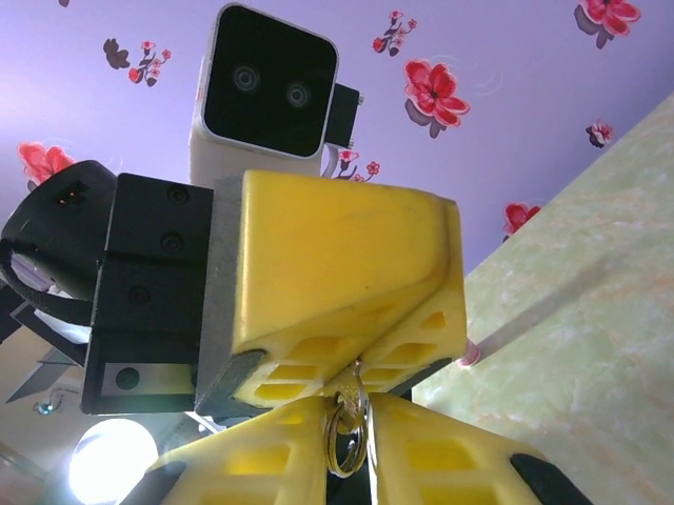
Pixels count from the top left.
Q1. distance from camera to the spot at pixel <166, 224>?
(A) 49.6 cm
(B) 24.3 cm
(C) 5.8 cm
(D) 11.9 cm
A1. (D) 11.9 cm

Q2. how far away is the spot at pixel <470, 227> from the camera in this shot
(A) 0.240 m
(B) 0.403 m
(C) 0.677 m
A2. (C) 0.677 m

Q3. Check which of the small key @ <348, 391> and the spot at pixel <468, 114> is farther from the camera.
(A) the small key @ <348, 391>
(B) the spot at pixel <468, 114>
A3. (B) the spot at pixel <468, 114>

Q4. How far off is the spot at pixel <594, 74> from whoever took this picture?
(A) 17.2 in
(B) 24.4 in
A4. (B) 24.4 in

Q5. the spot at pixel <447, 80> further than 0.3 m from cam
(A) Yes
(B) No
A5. (A) Yes

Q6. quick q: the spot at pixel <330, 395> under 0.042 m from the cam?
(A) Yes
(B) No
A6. (B) No

